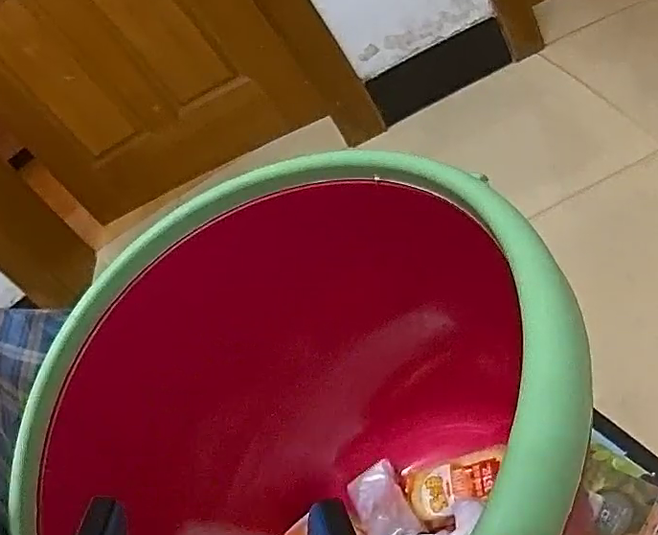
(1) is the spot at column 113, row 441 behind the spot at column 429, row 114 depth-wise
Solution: No.
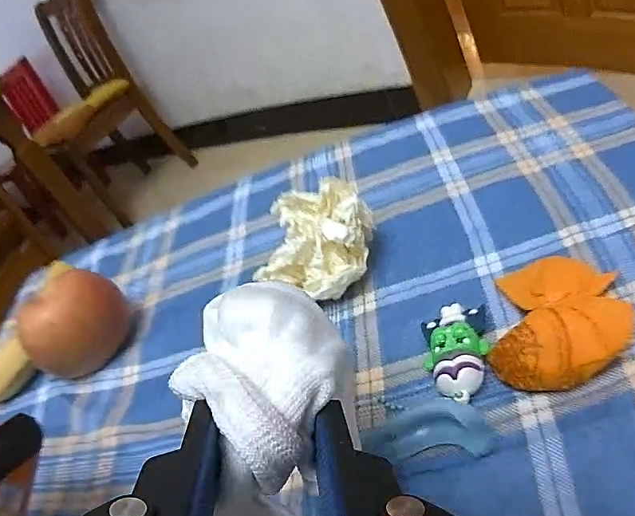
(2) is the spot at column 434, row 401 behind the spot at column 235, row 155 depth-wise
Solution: No.
